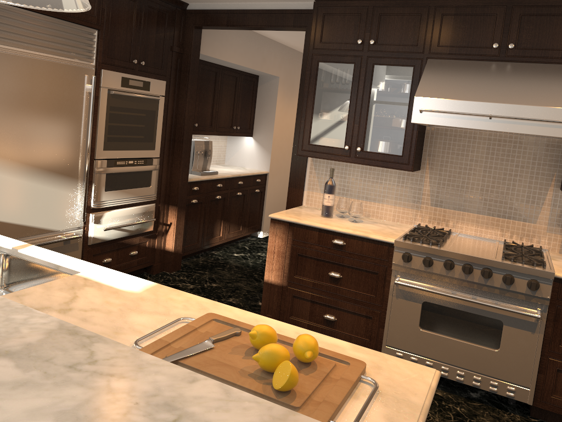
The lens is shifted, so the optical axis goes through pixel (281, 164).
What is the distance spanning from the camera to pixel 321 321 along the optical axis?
3433mm

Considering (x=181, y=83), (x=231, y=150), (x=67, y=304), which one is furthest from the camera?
(x=231, y=150)

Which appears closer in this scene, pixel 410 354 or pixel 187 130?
pixel 410 354

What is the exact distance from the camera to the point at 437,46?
3312 millimetres

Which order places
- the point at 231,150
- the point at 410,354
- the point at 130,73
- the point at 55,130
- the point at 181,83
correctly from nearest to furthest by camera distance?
the point at 410,354, the point at 55,130, the point at 130,73, the point at 181,83, the point at 231,150

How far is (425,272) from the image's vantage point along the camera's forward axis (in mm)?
3054

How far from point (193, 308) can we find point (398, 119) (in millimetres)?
2251

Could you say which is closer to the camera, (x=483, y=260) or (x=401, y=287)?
(x=483, y=260)

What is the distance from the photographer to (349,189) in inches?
155

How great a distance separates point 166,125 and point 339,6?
76.7 inches

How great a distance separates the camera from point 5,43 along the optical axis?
3.07 metres

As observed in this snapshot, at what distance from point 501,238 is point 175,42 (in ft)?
10.5

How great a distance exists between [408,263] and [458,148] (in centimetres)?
101

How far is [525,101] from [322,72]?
1.44 m

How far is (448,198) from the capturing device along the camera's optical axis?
3597 mm

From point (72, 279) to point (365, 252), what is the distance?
1.98m

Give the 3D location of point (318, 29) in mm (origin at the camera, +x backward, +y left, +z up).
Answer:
(-3687, -282, 1028)

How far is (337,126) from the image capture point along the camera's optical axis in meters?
3.65

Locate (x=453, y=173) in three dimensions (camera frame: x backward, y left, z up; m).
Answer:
(-3.58, -1.27, -0.06)

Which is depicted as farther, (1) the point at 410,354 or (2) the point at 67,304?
(1) the point at 410,354

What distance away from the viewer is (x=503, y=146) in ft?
11.2

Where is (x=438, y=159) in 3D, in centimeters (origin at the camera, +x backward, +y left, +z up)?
(-362, -118, 4)

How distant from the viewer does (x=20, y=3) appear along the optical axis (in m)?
1.24
